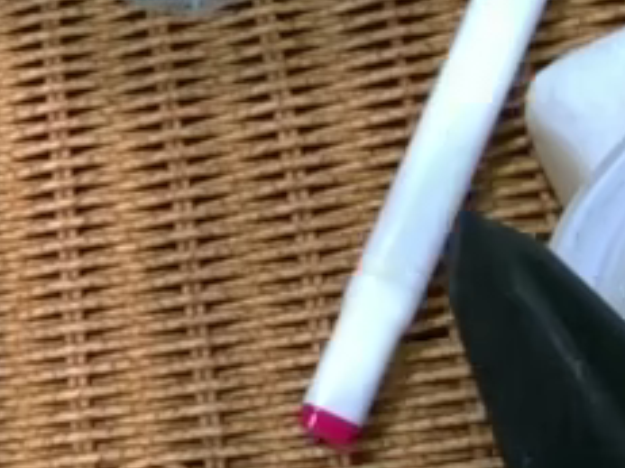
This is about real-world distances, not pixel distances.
distance between the point at (531, 185) and the point at (133, 47): 10.3 cm
the point at (36, 136) depth value: 21.8 cm
camera-to-point at (531, 185) distance: 22.0 cm
real distance the point at (106, 109) to the point at (290, 353): 7.7 cm
